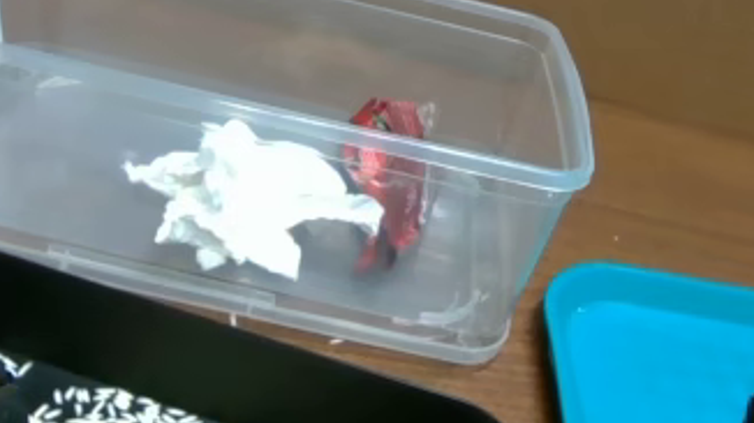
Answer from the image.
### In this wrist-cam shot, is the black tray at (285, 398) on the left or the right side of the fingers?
left

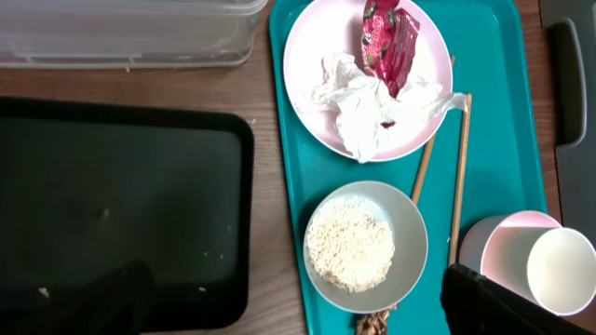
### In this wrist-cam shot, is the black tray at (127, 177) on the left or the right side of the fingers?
left

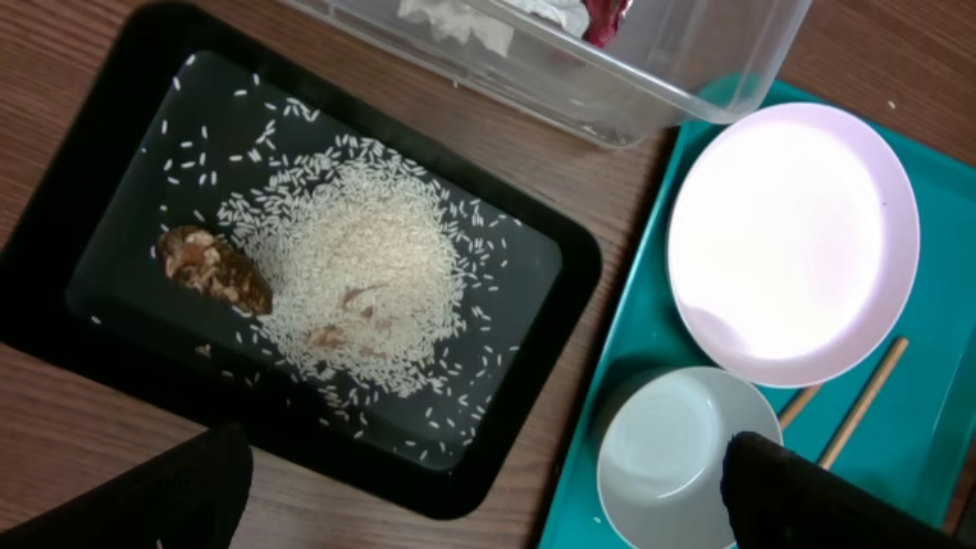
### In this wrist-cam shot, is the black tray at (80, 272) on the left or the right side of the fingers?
left

